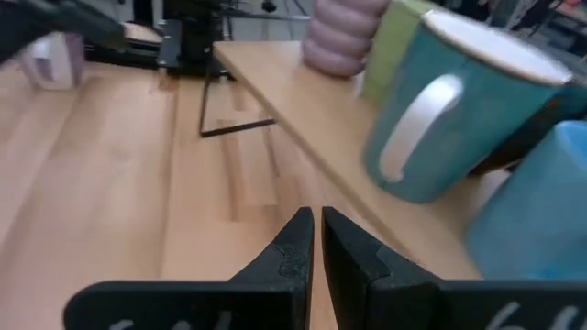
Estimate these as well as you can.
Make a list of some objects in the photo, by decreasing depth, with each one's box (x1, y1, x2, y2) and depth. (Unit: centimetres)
1. wooden board: [0, 64, 378, 330]; 35.6 cm
2. wooden board: [215, 42, 506, 279]; 29.8 cm
3. green cup: [361, 0, 439, 106]; 28.0 cm
4. light blue cup: [466, 121, 587, 280]; 17.1 cm
5. light blue cup: [363, 11, 571, 203]; 16.9 cm

